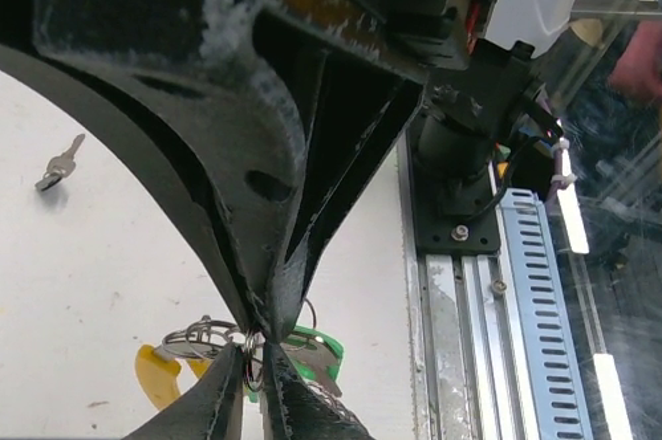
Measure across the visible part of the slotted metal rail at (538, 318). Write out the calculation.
Real size ~ 4.0 cm
Endpoints: (520, 323), (567, 313)
Size in pixels = sqrt((567 - 520)**2 + (323 - 313)**2) = 48 px
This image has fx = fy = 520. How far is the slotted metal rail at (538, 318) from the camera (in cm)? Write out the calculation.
Depth = focal length * real size / size in pixels = 520 * 4.0 / 48 = 43.3 cm
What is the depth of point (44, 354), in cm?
40.2
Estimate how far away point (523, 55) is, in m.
0.33
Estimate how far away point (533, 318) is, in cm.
41.1
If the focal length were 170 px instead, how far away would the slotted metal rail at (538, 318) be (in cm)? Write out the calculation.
Depth = focal length * real size / size in pixels = 170 * 4.0 / 48 = 14.2 cm
